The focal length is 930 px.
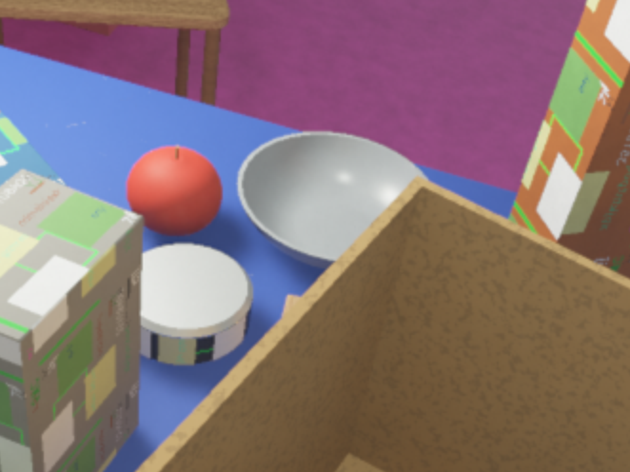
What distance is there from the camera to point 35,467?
1.545 ft

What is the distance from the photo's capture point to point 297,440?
0.453 meters

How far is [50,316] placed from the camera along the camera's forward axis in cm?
42.6

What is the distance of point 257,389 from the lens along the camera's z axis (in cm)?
36.1

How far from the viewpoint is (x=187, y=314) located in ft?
2.006

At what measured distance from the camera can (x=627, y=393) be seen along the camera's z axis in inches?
17.33
